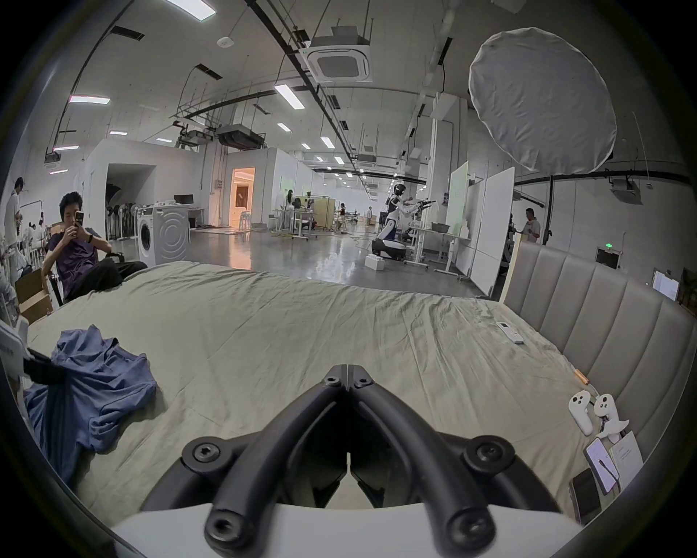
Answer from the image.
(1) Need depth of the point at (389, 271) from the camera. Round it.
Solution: approximately 323 cm
